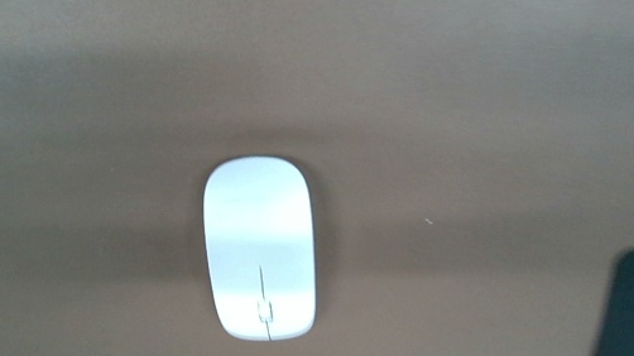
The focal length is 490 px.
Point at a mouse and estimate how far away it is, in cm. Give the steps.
Pixel: (258, 207)
Edge pixels: (206, 251), (313, 245)
Size in the image = √((313 − 206)² + (251 − 245)²) = 107 px
Real size ≈ 6.0 cm
Distance = focal length × real size ÷ size in the image = 490 × 6.0 ÷ 107 = 27.5 cm
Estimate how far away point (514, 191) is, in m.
0.274
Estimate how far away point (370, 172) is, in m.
0.271
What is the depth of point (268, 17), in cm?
24.3
